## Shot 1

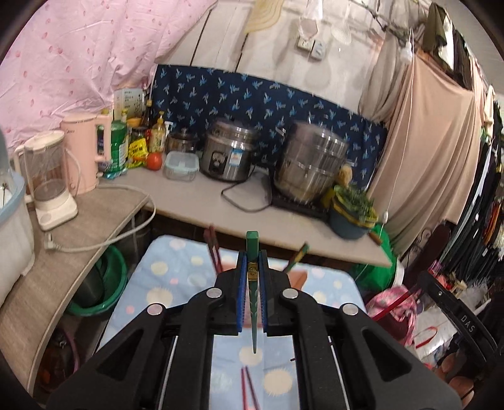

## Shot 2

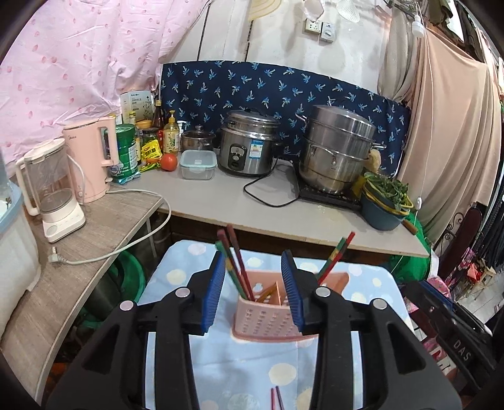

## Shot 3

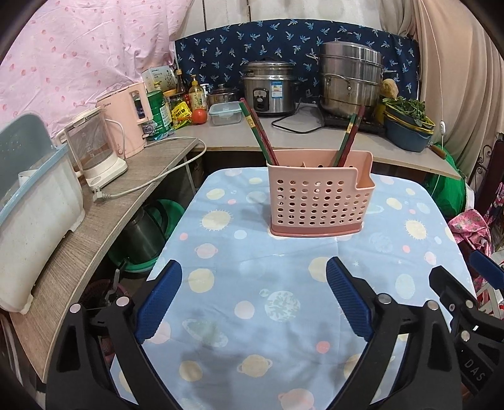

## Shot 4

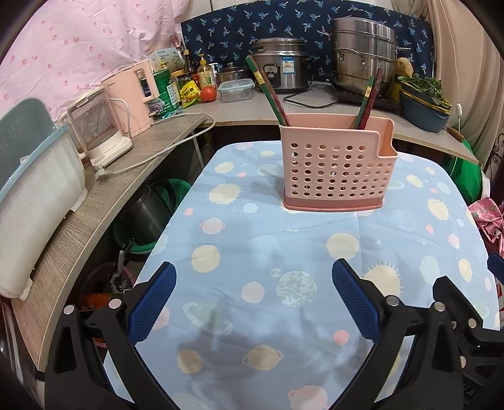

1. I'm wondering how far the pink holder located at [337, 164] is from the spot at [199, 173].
22.5 inches
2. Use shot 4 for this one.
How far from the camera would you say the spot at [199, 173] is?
28.2 inches
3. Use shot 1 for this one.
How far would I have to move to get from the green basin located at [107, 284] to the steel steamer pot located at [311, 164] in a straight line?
36.1 inches
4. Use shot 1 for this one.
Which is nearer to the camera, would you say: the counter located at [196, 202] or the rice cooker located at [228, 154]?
the counter
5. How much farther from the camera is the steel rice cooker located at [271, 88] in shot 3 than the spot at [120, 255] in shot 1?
4.7 inches
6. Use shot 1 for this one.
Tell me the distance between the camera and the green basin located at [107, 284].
20.7 inches
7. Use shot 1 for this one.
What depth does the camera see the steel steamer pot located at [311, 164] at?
28.6 inches
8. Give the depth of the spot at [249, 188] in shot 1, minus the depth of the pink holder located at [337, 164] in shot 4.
26.0 inches
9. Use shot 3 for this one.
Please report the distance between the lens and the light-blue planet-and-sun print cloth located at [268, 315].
9.7 inches
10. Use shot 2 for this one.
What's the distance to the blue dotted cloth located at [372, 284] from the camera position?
17.6 inches
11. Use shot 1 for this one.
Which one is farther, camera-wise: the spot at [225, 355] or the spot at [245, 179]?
the spot at [245, 179]
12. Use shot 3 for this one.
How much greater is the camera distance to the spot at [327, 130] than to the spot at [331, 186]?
15.7 inches
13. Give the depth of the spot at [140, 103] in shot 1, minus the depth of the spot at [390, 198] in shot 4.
21.8 inches
